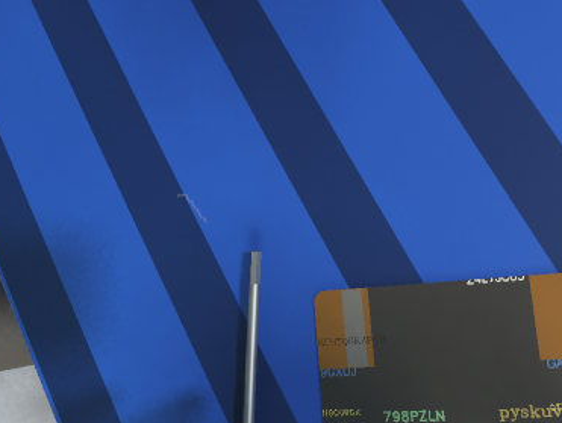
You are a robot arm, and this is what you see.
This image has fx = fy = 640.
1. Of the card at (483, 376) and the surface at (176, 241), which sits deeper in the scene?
surface at (176, 241)
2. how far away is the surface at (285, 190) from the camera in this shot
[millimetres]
201
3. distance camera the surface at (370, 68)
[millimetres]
196
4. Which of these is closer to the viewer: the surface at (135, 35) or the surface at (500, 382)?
surface at (500, 382)
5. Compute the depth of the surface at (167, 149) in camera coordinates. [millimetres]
215
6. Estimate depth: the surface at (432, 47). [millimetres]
191
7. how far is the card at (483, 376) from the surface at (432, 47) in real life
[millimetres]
97
